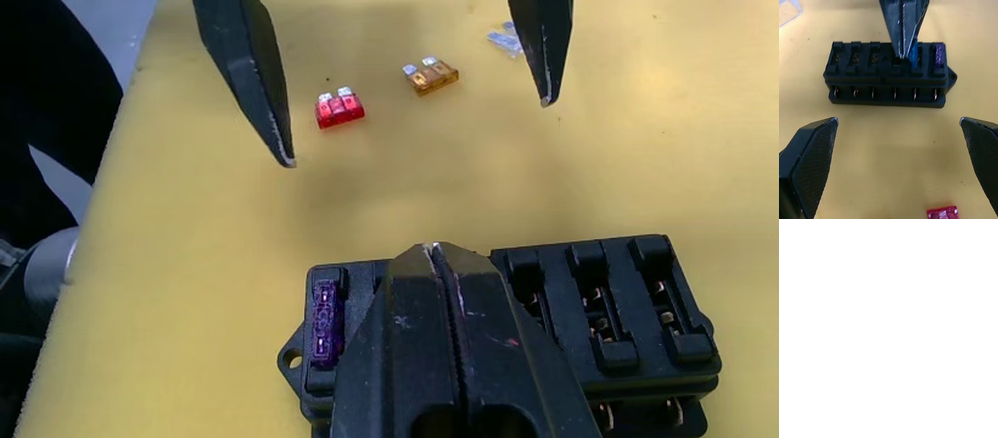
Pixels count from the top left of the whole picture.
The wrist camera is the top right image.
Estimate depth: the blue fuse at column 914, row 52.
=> The camera is 5 in from the blue fuse at column 914, row 52.
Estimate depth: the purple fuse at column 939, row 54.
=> The camera is 5 in from the purple fuse at column 939, row 54.
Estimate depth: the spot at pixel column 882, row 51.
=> The camera is 5 in from the spot at pixel column 882, row 51.
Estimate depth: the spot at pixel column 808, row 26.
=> The camera is 7 in from the spot at pixel column 808, row 26.
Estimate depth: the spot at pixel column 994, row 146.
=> The camera is 3 in from the spot at pixel column 994, row 146.
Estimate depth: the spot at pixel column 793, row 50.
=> The camera is 7 in from the spot at pixel column 793, row 50.
